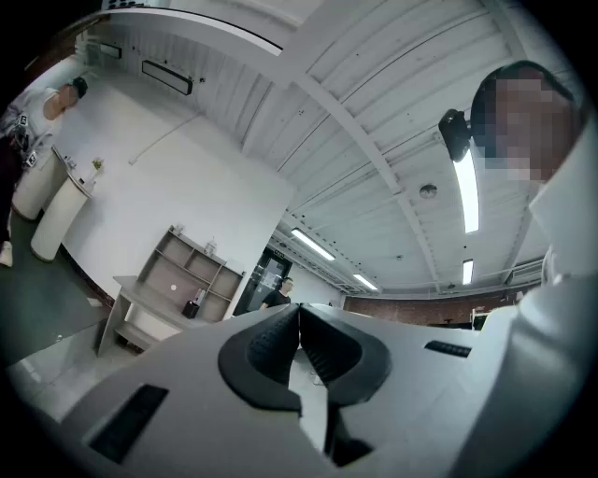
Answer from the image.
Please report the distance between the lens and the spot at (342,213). The spot at (342,213) sits about 243.6 centimetres away.
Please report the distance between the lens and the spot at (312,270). The spot at (312,270) sits about 479.0 centimetres away.
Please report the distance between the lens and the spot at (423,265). The spot at (423,265) sits about 276.9 centimetres away.
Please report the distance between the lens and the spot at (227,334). The spot at (227,334) sits about 6.1 centimetres away.
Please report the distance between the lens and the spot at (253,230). The spot at (253,230) sits about 164.2 centimetres away.
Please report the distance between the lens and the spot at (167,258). The spot at (167,258) sits about 102.0 centimetres away.
